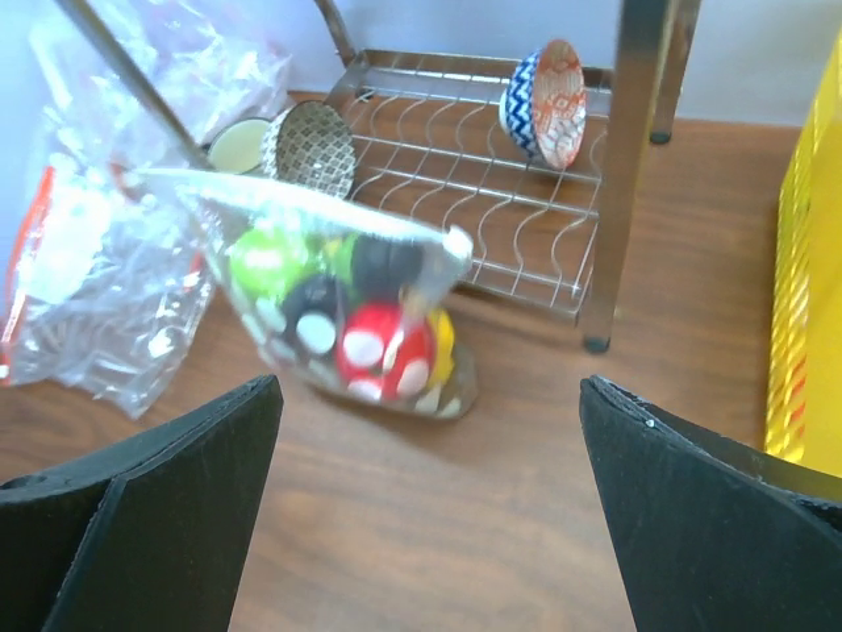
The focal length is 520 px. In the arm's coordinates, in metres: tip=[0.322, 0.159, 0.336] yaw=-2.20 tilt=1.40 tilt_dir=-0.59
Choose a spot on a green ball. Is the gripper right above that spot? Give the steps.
Green ball: at (270, 262)
Going straight down, the gripper lands at: (525, 537)
Offset right in the picture ≈ -0.150 m
Offset up in the picture ≈ 0.165 m
Picture right, in the arm's axes = (cos(yaw), sin(yaw)) = (cos(-2.20), sin(-2.20)) = (-0.589, -0.808)
Picture up, in the arm's axes = (-sin(yaw), cos(yaw)) = (0.808, -0.589)
Move = offset right × picture right + offset up × picture up = -0.150 × (-0.589, -0.808) + 0.165 × (0.808, -0.589) = (0.222, 0.024) m
New position = tip + move = (0.322, 0.159) + (0.222, 0.024) = (0.544, 0.183) m
Distance to move = √(0.222² + 0.024²) = 0.223 m
Lined up (within 0.02 m)? 0.223 ≥ 0.02, so no
